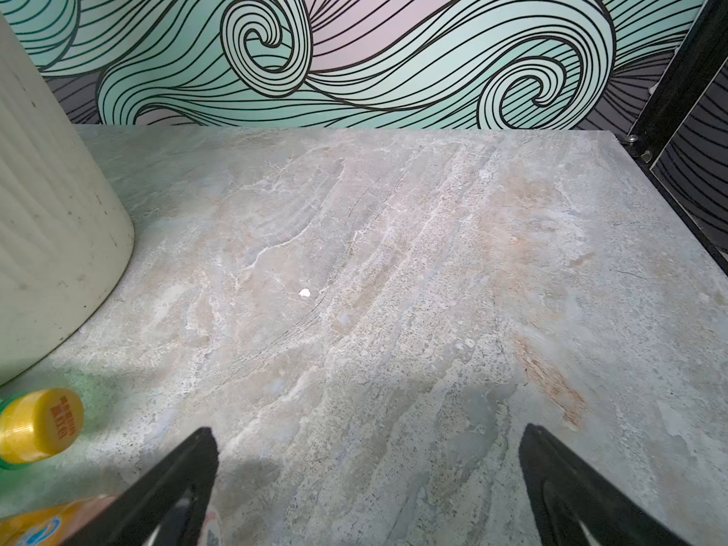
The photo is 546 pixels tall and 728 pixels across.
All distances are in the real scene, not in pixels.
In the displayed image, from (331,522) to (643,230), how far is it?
0.314 metres

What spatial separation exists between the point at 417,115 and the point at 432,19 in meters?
0.098

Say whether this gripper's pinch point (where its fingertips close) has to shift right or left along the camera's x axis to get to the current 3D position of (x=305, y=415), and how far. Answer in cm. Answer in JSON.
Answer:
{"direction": "left", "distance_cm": 3.3}

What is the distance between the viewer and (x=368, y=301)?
22.7 cm

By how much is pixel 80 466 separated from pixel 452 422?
0.667 feet

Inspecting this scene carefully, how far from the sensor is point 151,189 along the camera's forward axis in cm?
32.8

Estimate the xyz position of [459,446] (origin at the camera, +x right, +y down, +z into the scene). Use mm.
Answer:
(51, 87, 166)

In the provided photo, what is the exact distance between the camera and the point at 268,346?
20.8 centimetres

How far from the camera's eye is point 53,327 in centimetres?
20.7

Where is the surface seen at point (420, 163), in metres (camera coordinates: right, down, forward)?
(0.063, -0.114, 0.338)

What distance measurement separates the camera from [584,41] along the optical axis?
337mm

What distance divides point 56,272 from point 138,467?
130 millimetres

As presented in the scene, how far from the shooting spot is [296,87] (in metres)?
0.402

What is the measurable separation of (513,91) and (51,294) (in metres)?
0.482

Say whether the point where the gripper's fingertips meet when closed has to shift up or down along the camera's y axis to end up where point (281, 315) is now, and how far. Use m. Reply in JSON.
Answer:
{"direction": "up", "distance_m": 0.021}

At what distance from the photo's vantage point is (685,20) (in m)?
0.312

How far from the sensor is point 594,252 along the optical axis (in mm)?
247

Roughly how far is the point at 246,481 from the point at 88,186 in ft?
0.723

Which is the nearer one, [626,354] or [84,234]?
[626,354]

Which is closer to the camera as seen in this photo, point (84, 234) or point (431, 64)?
point (84, 234)

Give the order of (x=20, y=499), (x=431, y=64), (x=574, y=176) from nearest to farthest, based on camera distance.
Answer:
1. (x=20, y=499)
2. (x=574, y=176)
3. (x=431, y=64)

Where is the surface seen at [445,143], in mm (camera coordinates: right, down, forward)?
(96, -143, 359)

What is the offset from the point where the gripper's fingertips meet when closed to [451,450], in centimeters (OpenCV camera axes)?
(4.7, 3.9, 7.0)

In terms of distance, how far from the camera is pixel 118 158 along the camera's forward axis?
0.371m

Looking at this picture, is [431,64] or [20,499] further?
[431,64]

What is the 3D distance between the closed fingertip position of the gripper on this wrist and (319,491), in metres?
0.085

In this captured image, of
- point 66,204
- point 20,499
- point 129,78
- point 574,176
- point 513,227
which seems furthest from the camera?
point 129,78
